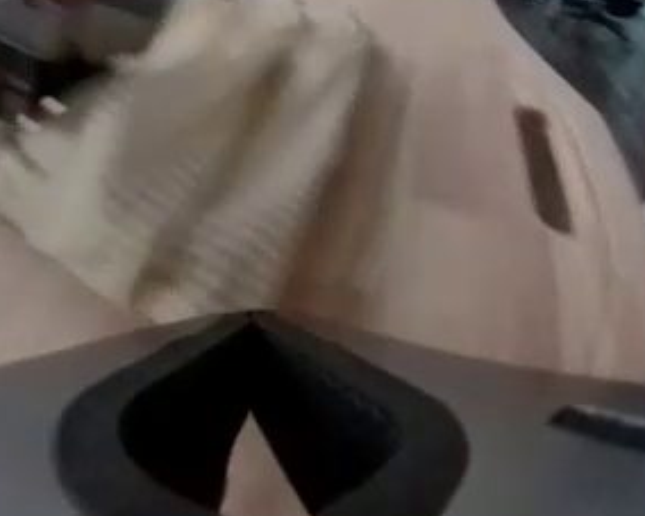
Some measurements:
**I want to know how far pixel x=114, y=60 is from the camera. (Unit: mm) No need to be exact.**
Approximately 153 mm.

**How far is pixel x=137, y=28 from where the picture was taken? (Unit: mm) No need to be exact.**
Around 140 mm.

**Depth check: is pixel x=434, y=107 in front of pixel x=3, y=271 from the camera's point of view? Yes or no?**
No.

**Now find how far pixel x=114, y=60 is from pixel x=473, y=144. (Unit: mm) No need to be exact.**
About 228 mm.

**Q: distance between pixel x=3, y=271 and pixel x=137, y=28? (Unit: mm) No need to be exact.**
Looks like 162 mm.

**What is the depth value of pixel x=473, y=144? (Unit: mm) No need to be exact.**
I'd say 201 mm.

